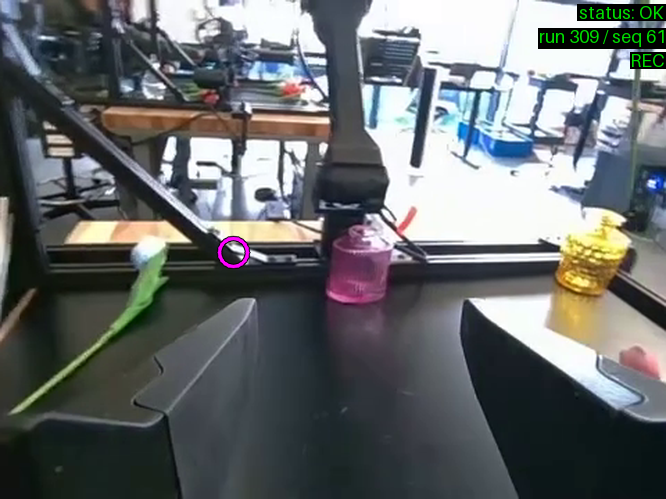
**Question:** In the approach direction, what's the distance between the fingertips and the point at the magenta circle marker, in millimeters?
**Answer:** 391mm.

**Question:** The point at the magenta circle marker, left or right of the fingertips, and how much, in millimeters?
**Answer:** Left 120mm.

